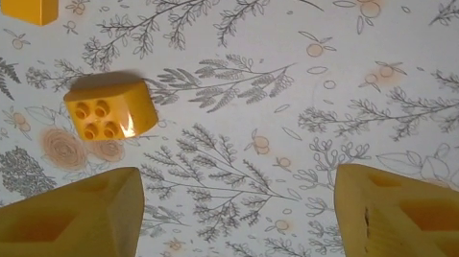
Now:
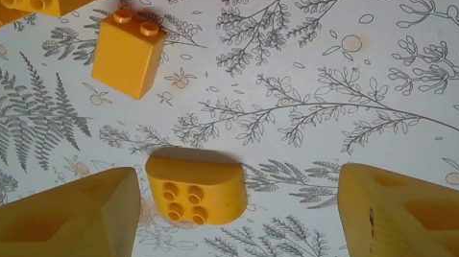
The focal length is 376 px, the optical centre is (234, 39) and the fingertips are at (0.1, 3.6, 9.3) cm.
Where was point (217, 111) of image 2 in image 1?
[113, 30]
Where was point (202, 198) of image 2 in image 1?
[109, 111]
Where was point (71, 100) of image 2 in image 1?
out of view
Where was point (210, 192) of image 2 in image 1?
[114, 103]
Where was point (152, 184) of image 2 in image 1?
[69, 110]
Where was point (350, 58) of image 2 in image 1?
out of view
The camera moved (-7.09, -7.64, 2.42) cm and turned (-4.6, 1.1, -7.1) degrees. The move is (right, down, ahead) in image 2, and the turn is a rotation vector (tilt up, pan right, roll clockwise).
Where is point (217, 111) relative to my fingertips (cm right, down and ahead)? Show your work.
In image 1: (113, 30)
Lens distortion: small
Corrected for the turn = (113, 30) rotated by (4.6, -1.1, 7.1) degrees = (108, -16)
Parallax in y = -16 - 111 = -127 px
Pixels from centre = -16 - 39 = -55 px
Depth = (focal length × move down - pixels from centre × move ahead) / parallax = (376 × (-7.64) - (-55) × 2.42) / (-127) = (-2872.64 - (-133.1)) / (-127) = -2739.54 / (-127) = 21.6 cm
Right of the camera = (x - centre x) × depth / focal length = (217 - 234) × 21.6 / 376 = -1.0 cm
Down from the camera = (y - centre y) × depth / focal length = (111 - 39) × 21.6 / 376 = 4.1 cm
From the fingertips = (right, down, depth) - fingertips = (-1.0, 4.1, 21.6) - (0.1, 3.6, 9.3) = (-1.1, 0.5, 12.3) cm
If I closed now, would that point be between the fingertips? no
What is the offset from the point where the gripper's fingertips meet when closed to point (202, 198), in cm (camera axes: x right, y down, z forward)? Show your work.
In image 1: (109, 111)
Lens distortion: small
Corrected for the turn = (109, 111) rotated by (4.6, -1.1, 7.1) degrees = (96, 64)
Parallax in y = 64 - 198 = -134 px
Pixels from centre = 64 - 39 = 25 px
Depth = (focal length × move down - pixels from centre × move ahead) / parallax = (376 × (-7.64) - 25 × 2.42) / (-134) = (-2872.64 - 60.5) / (-134) = -2933.14 / (-134) = 21.9 cm
Right of the camera = (x - centre x) × depth / focal length = (202 - 234) × 21.9 / 376 = -1.9 cm
Down from the camera = (y - centre y) × depth / focal length = (198 - 39) × 21.9 / 376 = 9.3 cm
From the fingertips = (right, down, depth) - fingertips = (-1.9, 9.3, 21.9) - (0.1, 3.6, 9.3) = (-2.0, 5.7, 12.6) cm
If I closed now, would that point be between the fingertips? no
